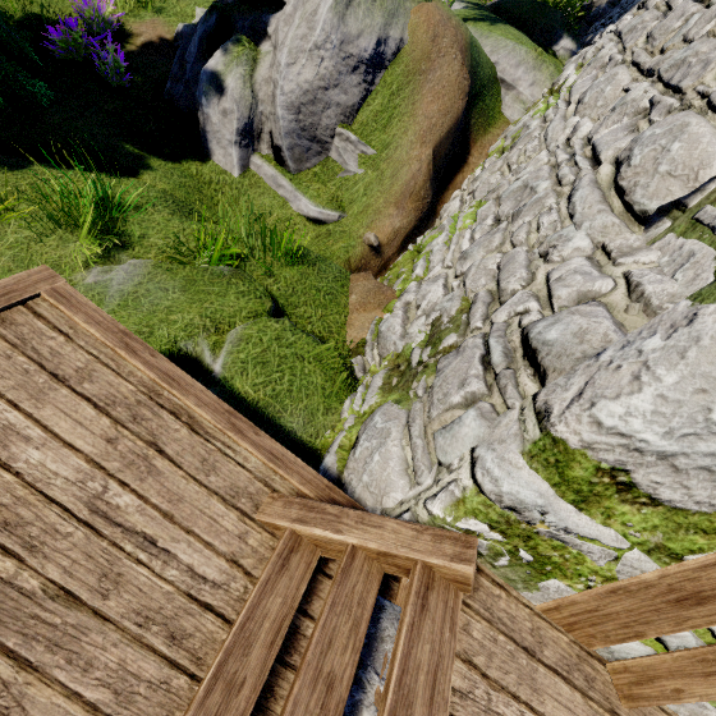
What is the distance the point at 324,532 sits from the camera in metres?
2.07

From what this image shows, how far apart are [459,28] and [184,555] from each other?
720 centimetres

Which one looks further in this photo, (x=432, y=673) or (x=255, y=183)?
(x=255, y=183)

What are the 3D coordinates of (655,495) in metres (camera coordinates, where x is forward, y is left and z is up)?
(1.62, -1.18, -0.55)

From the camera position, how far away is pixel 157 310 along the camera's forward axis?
3814 millimetres

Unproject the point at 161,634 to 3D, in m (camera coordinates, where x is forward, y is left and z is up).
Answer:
(1.66, 0.82, -1.15)

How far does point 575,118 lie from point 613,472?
4713mm

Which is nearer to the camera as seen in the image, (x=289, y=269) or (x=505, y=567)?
(x=505, y=567)

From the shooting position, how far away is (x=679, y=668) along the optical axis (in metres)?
1.94

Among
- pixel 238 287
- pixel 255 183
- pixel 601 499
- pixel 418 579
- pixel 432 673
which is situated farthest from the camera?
pixel 255 183

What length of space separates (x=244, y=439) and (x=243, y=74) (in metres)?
5.42

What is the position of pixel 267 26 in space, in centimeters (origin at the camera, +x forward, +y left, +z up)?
(593, 128, 470)

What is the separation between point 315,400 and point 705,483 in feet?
9.36

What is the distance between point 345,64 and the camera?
17.7 feet

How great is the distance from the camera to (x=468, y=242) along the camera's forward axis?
14.9ft

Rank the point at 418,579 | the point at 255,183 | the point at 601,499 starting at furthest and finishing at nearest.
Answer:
the point at 255,183 → the point at 418,579 → the point at 601,499

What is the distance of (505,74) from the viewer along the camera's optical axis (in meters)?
7.62

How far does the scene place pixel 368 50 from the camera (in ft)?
17.9

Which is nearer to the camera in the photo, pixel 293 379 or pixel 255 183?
pixel 293 379

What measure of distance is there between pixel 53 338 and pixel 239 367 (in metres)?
1.61

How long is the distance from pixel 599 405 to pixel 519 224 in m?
2.56

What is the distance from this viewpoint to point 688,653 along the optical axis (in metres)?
1.93

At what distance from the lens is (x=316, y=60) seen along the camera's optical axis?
522cm
